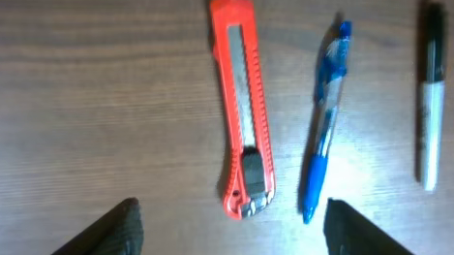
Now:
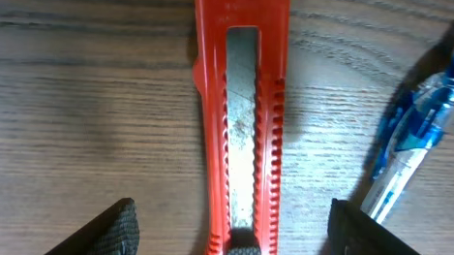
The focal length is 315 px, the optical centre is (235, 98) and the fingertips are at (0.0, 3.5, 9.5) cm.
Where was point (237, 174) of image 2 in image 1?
[241, 107]
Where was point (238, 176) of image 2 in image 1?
[242, 109]
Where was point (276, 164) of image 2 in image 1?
[262, 97]
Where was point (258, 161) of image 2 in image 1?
[252, 96]
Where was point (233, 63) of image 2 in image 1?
[232, 44]
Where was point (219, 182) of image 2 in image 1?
[232, 113]
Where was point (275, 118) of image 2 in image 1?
[257, 70]
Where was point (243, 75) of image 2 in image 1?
[237, 49]
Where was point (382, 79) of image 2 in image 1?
[309, 48]
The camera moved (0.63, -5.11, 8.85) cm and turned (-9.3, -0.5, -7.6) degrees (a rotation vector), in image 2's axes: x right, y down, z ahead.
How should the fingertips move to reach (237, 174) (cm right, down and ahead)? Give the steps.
Same point in image 1: (241, 107)
Lens distortion: small
With the camera's turn undone = (241, 107) rotated by (9.3, 0.5, 7.6) degrees = (246, 57)
Parallax in y = 57 - 174 = -117 px
Pixels from centre = 57 - 98 = -41 px
Depth = (focal length · move down - pixels from centre · move ahead) / parallax = (315 · (-5.11) - (-41) · 8.85) / (-117) = (-1609.65 - (-362.85)) / (-117) = -1246.8 / (-117) = 10.7 cm
Right of the camera = (x - centre x) · depth / focal length = (237 - 235) · 10.7 / 315 = 0.1 cm
Down from the camera = (y - centre y) · depth / focal length = (174 - 98) · 10.7 / 315 = 2.6 cm
Offset = (right, down, depth) - fingertips = (0.1, 2.6, 10.7) - (0.0, 3.5, 9.5) = (0.1, -0.9, 1.2) cm
Between the fingers? maybe
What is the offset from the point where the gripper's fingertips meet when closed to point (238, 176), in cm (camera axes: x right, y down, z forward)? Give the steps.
Same point in image 1: (242, 109)
Lens distortion: small
With the camera's turn undone = (242, 109) rotated by (9.3, 0.5, 7.6) degrees = (247, 59)
Parallax in y = 59 - 176 = -117 px
Pixels from centre = 59 - 98 = -39 px
Depth = (focal length · move down - pixels from centre · move ahead) / parallax = (315 · (-5.11) - (-39) · 8.85) / (-117) = (-1609.65 - (-345.15)) / (-117) = -1264.5 / (-117) = 10.8 cm
Right of the camera = (x - centre x) · depth / focal length = (238 - 235) · 10.8 / 315 = 0.1 cm
Down from the camera = (y - centre y) · depth / focal length = (176 - 98) · 10.8 / 315 = 2.7 cm
Offset = (right, down, depth) - fingertips = (0.1, 2.7, 10.8) - (0.0, 3.5, 9.5) = (0.1, -0.8, 1.3) cm
Between the fingers? no
